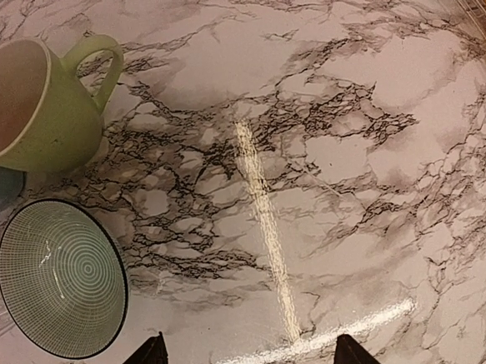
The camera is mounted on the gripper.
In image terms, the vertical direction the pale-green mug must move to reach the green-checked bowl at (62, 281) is down.
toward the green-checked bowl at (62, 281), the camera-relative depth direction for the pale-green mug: farther
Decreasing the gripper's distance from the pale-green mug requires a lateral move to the left.
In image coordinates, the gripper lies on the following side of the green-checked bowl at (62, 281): right.
